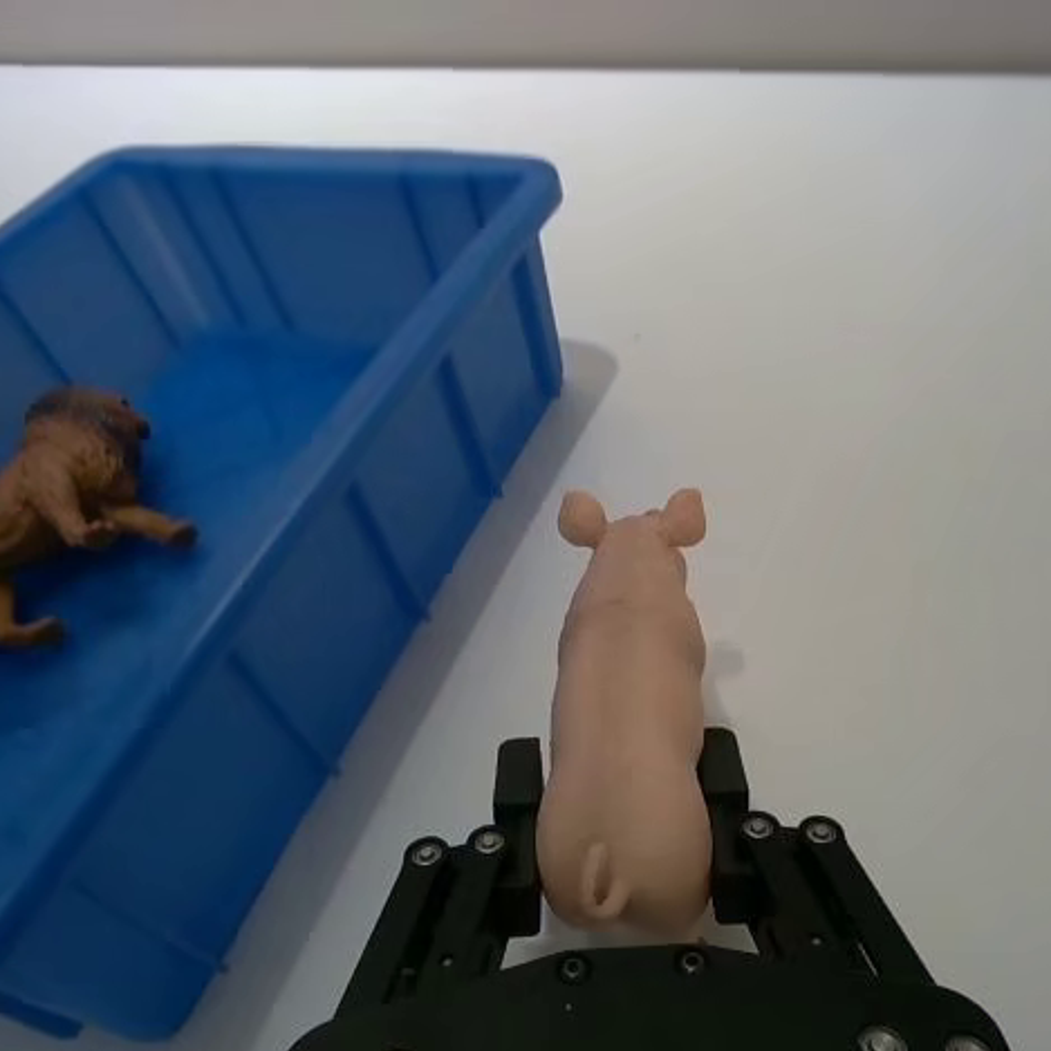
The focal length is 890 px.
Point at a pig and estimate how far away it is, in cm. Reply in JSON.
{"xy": [624, 823], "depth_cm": 14.6}
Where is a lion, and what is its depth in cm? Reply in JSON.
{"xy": [66, 494], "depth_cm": 24.8}
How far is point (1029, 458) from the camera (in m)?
0.251
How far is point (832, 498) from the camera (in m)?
0.252
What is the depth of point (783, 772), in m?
0.201
